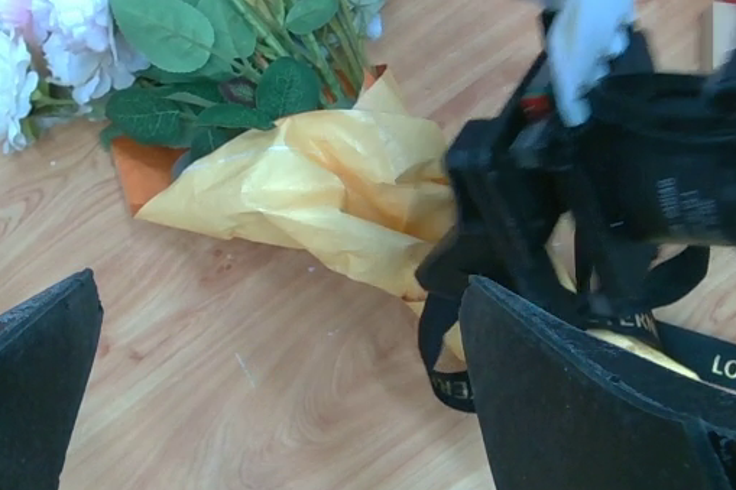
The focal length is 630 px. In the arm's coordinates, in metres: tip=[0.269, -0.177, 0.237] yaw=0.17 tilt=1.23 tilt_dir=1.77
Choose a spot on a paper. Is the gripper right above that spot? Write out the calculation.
Paper: at (327, 185)
Going straight down, the gripper lands at: (316, 373)
Error right in the picture ≈ 0.009 m
Error up in the picture ≈ 0.082 m
Picture right, in the arm's axes = (cos(yaw), sin(yaw)) = (cos(0.17), sin(0.17)) = (0.986, 0.169)
Picture up, in the arm's axes = (-sin(yaw), cos(yaw)) = (-0.169, 0.986)
Move = error right × picture right + error up × picture up = 0.009 × (0.986, 0.169) + 0.082 × (-0.169, 0.986) = (-0.005, 0.082) m
Goal = tip + move = (0.269, -0.177) + (-0.005, 0.082) = (0.264, -0.095) m
Distance to move = √((-0.005)² + 0.082²) = 0.082 m
Lined up (within 0.02 m)? 0.082 ≥ 0.02, so no
